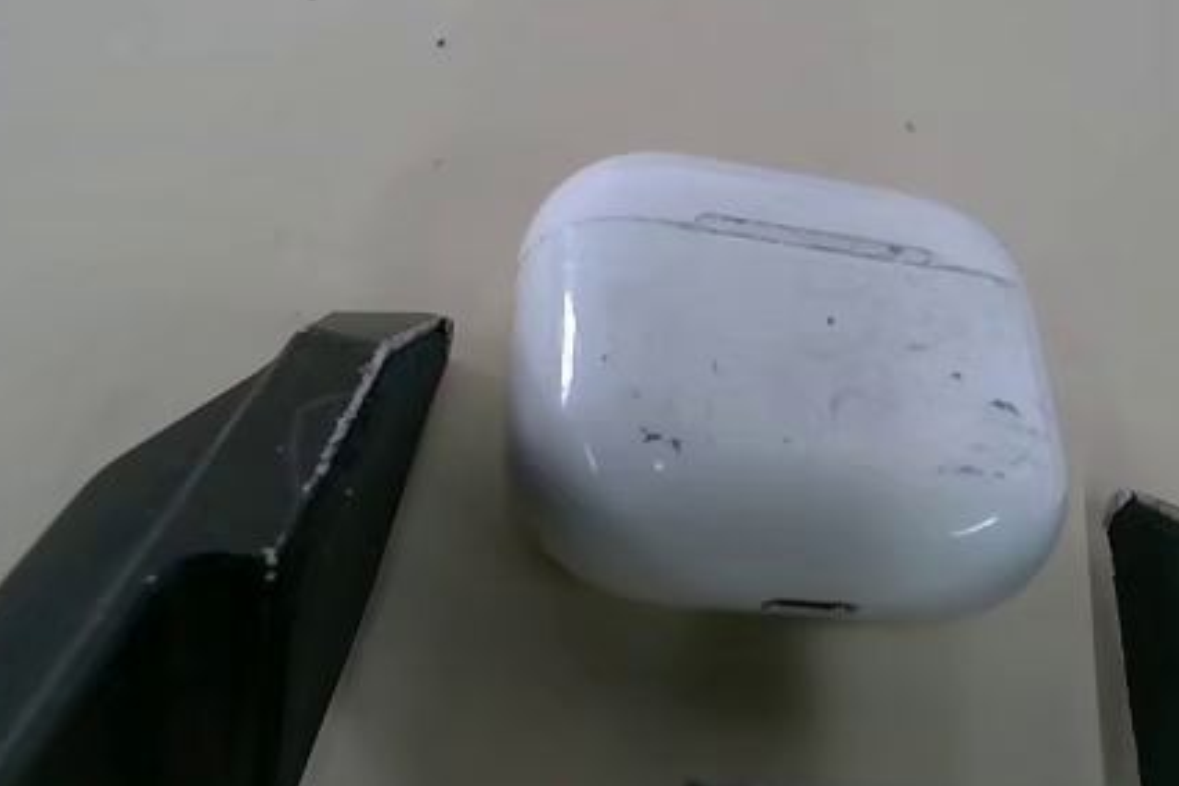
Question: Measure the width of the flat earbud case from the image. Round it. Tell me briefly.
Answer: Somewhere near 5 cm.

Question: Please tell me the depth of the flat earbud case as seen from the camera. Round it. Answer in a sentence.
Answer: The flat earbud case sits about 9 cm away.

